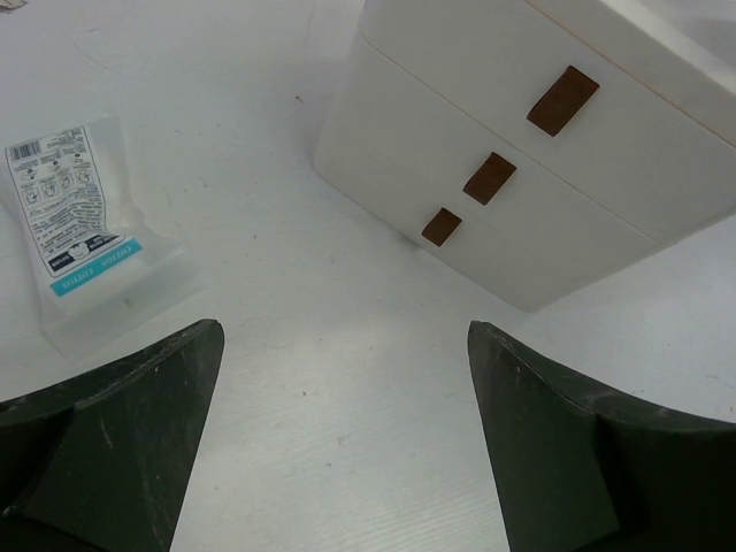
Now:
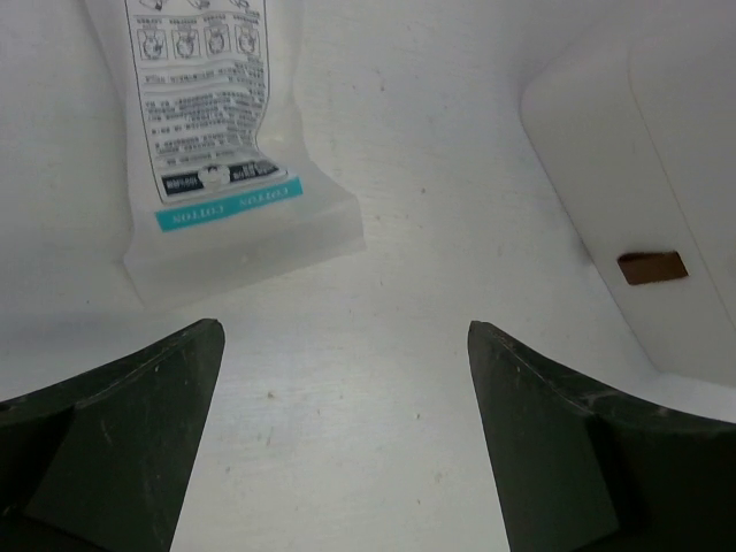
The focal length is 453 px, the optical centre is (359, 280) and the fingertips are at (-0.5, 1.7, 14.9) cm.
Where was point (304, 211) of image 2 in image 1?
[150, 260]
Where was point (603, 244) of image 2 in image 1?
[410, 227]
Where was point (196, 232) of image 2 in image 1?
[81, 292]
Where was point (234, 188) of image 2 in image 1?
[93, 254]
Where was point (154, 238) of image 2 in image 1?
[56, 304]
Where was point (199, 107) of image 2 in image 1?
[61, 216]
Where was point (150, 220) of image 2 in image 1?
[48, 291]
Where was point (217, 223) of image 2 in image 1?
[93, 282]
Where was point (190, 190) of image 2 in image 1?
[67, 264]
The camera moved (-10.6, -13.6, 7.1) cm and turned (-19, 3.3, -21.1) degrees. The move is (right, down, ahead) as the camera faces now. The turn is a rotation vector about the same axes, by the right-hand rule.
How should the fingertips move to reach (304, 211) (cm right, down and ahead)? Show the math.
In image 1: (150, 260)
Lens distortion: small
Without the rotation = (150, 260) rotated by (19, -3.3, 21.1) degrees = (148, 9)
Parallax in y = 9 - 211 = -202 px
Pixels from centre = 9 - 280 = -271 px
Depth = (focal length · move down - pixels from centre · move ahead) / parallax = (453 · (-13.6) - (-271) · 7.1) / (-202) = (-6160.8 - (-1924.1)) / (-202) = -4236.7 / (-202) = 21.0 cm
Right of the camera = (x - centre x) · depth / focal length = (304 - 359) · 21.0 / 453 = -2.5 cm
Down from the camera = (y - centre y) · depth / focal length = (211 - 280) · 21.0 / 453 = -3.2 cm
Offset = (right, down, depth) - fingertips = (-2.5, -3.2, 21.0) - (-0.5, 1.7, 14.9) = (-2.0, -4.9, 6.1) cm
If I closed now, would that point be between the fingertips? no
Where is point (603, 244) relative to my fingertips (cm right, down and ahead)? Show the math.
In image 1: (410, 227)
Lens distortion: small
Without the rotation = (410, 227) rotated by (19, -3.3, 21.1) degrees = (434, 87)
Parallax in x = 434 - 603 = -169 px
Pixels from centre = 434 - 359 = 75 px
Depth = (focal length · move right - pixels from centre · move ahead) / parallax = (453 · (-10.6) - 75 · 7.1) / (-169) = (-4801.8 - 532.5) / (-169) = -5334.3 / (-169) = 31.6 cm
Right of the camera = (x - centre x) · depth / focal length = (603 - 359) · 31.6 / 453 = 17.0 cm
Down from the camera = (y - centre y) · depth / focal length = (244 - 280) · 31.6 / 453 = -2.5 cm
Offset = (right, down, depth) - fingertips = (17.0, -2.5, 31.6) - (-0.5, 1.7, 14.9) = (17.5, -4.2, 16.7) cm
If I closed now, would that point be between the fingertips? no
